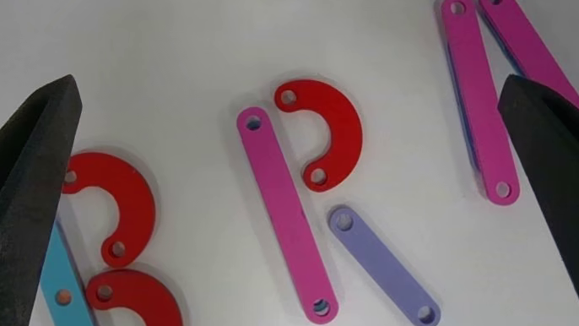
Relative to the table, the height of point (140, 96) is 0 cm.
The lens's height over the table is 33 cm.
